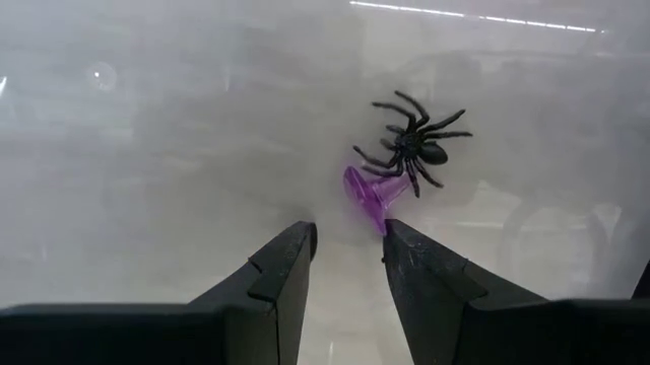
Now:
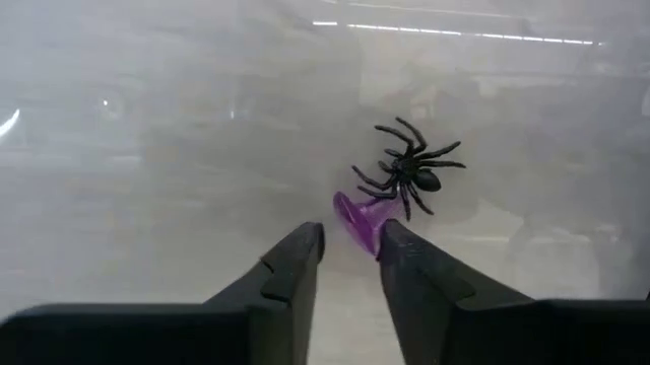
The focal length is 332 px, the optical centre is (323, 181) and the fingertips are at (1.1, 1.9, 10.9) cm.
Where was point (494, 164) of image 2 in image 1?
[496, 141]
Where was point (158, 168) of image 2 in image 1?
[152, 144]
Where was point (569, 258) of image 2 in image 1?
[566, 238]
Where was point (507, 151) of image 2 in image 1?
[510, 128]
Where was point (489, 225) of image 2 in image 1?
[488, 204]
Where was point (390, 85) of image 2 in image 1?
[390, 59]
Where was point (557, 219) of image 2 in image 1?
[557, 199]
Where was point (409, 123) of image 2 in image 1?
[409, 95]
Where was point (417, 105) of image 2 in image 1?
[418, 83]
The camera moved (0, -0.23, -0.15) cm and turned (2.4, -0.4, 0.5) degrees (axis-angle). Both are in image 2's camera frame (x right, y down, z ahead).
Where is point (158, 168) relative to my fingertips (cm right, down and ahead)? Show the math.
Same point in image 1: (152, 144)
Lens distortion: small
Without the rotation = (152, 144) rotated by (-2.4, 0.4, -0.5) degrees = (155, 160)
Disparity in y = 160 - 168 = -8 px, too small to triangulate
Estimated depth ≈ 9.1 cm
Right of the camera = (x - centre x) · depth / focal length = (158 - 323) · 9.1 / 332 = -4.5 cm
Down from the camera = (y - centre y) · depth / focal length = (168 - 181) · 9.1 / 332 = -0.4 cm
From the fingertips = (right, down, depth) - fingertips = (-4.5, -0.4, 9.1) - (1.1, 1.9, 10.9) = (-5.6, -2.3, -1.8) cm
Is that point where the fingertips would close? no
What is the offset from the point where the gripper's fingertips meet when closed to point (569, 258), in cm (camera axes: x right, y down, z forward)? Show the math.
Same point in image 1: (566, 238)
Lens distortion: small
Without the rotation = (566, 238) rotated by (-2.4, 0.4, -0.5) degrees = (572, 251)
Disparity in y = 251 - 258 = -7 px, too small to triangulate
Estimated depth ≈ 11.1 cm
Right of the camera = (x - centre x) · depth / focal length = (569 - 323) · 11.1 / 332 = 8.2 cm
Down from the camera = (y - centre y) · depth / focal length = (258 - 181) · 11.1 / 332 = 2.6 cm
From the fingertips = (right, down, depth) - fingertips = (8.2, 2.6, 11.1) - (1.1, 1.9, 10.9) = (7.1, 0.7, 0.2) cm
Is that point where the fingertips would close? no
